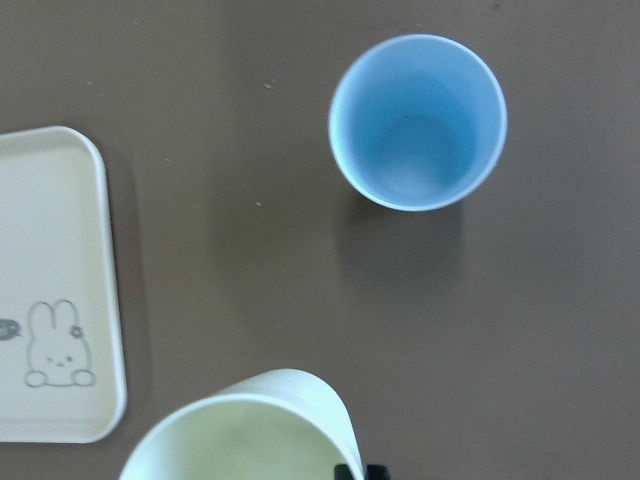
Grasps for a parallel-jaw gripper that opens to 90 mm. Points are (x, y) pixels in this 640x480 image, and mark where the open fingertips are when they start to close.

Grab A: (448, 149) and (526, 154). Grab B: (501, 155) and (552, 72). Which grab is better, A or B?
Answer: A

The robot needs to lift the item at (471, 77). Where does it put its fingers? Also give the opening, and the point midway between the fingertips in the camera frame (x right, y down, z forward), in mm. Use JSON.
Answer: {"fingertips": [[301, 145], [390, 139]], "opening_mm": 51, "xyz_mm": [13, -54, 260]}

